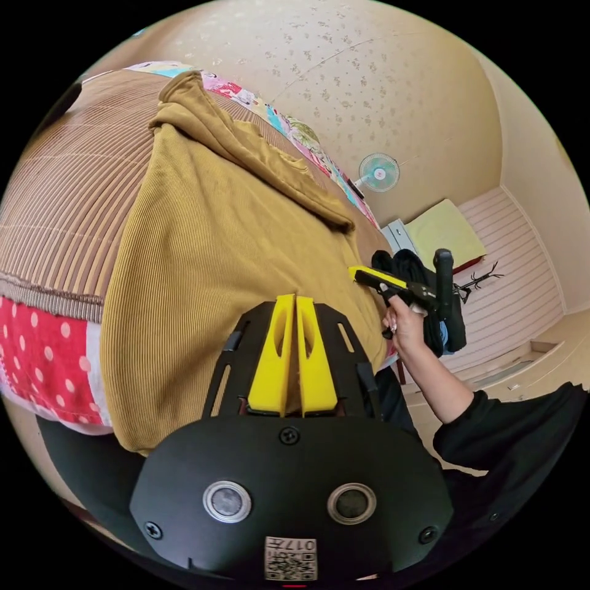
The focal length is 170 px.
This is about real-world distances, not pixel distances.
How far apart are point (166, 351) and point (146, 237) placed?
0.071 meters

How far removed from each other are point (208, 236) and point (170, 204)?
0.041 meters

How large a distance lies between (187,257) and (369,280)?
319 millimetres

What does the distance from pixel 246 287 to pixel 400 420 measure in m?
0.544

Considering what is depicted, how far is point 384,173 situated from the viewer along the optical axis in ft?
3.977

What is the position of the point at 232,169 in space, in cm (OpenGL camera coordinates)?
(-9.0, 18.1, -18.9)

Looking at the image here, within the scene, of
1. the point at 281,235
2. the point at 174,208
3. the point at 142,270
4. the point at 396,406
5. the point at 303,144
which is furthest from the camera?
the point at 303,144

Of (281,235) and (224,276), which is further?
(281,235)

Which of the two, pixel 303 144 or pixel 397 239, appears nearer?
pixel 303 144

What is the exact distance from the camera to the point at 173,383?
0.075 metres

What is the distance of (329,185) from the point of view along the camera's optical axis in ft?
2.270

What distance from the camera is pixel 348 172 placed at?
1.499 m

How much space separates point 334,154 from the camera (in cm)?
130.3

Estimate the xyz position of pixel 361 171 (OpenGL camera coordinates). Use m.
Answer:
(0.601, 1.223, -1.308)

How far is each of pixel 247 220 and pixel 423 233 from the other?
2.750m

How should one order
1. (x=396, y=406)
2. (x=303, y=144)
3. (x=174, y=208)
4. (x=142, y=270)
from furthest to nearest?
(x=303, y=144) > (x=396, y=406) > (x=174, y=208) > (x=142, y=270)

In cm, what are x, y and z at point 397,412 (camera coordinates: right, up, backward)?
(29.6, -32.7, -40.0)

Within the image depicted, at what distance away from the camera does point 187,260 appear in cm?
10.5

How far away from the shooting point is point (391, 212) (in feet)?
6.823

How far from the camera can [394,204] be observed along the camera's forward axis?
194.2 centimetres

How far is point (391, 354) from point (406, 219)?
2648mm

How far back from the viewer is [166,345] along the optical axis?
76 millimetres
